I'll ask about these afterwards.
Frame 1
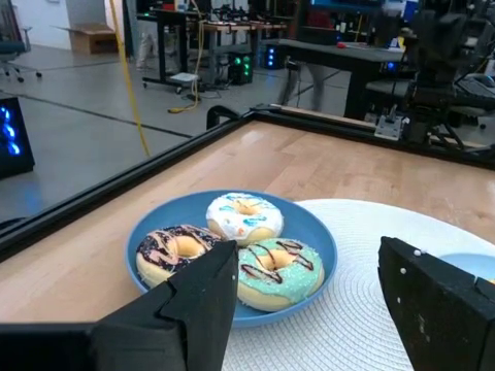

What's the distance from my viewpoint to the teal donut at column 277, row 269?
11.4 inches

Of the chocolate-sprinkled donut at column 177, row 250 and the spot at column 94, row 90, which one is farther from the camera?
the spot at column 94, row 90

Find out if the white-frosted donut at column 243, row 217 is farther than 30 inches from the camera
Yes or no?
no

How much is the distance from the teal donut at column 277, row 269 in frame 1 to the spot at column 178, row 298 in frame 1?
9.0 inches

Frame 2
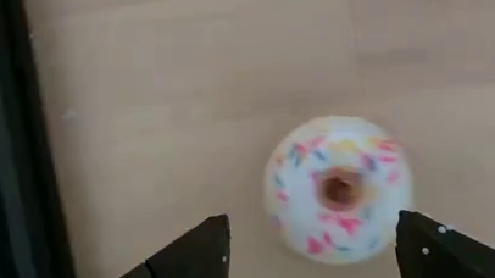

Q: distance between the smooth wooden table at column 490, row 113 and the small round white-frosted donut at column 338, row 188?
2.5 inches

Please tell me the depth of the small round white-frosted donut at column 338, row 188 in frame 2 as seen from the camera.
5.3 inches

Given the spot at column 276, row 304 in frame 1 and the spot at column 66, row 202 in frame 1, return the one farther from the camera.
the spot at column 66, row 202 in frame 1

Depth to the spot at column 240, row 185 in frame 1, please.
20.4 inches

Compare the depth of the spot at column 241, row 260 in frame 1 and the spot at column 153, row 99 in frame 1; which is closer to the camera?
the spot at column 241, row 260 in frame 1

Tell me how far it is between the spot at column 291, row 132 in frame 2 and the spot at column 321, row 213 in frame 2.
1.2 inches

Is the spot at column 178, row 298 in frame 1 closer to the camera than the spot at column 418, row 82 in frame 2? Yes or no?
yes

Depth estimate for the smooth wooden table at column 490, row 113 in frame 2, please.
5.4 inches

